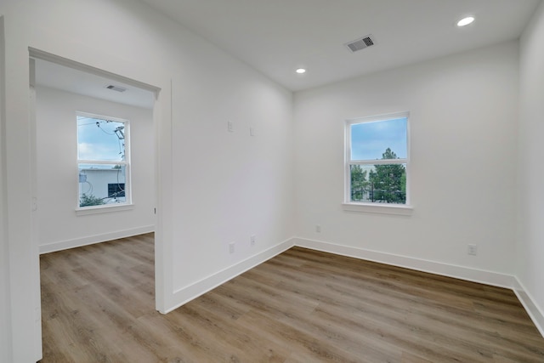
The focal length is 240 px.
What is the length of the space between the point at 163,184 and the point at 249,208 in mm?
1367

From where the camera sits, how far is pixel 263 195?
3.63 m

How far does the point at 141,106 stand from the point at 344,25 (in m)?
4.57

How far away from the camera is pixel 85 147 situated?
454cm

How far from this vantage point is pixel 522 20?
2.31 metres

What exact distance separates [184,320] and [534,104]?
12.3 feet

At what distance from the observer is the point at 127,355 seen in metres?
1.71

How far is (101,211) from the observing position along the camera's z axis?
4.69 m

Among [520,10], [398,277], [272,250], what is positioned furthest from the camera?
[272,250]

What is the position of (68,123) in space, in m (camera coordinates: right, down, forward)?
(-3.64, -1.03, 4.25)

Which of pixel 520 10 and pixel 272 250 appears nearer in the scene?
pixel 520 10

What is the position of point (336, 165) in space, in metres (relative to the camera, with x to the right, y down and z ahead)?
(1.05, -0.26, 3.88)

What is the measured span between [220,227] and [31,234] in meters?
1.64

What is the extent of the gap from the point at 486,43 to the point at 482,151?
1.23 metres

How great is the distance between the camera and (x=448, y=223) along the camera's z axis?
303cm

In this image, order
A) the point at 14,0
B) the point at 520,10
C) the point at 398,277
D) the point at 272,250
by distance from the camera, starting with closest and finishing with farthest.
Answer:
1. the point at 14,0
2. the point at 520,10
3. the point at 398,277
4. the point at 272,250

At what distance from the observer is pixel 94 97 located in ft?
14.9

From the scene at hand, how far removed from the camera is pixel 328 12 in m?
2.22

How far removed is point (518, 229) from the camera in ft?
8.59

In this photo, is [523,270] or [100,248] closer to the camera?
[523,270]

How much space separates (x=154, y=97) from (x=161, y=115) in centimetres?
21

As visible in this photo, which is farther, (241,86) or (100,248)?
(100,248)

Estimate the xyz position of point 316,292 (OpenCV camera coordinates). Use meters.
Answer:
(0.50, 1.23, 2.64)
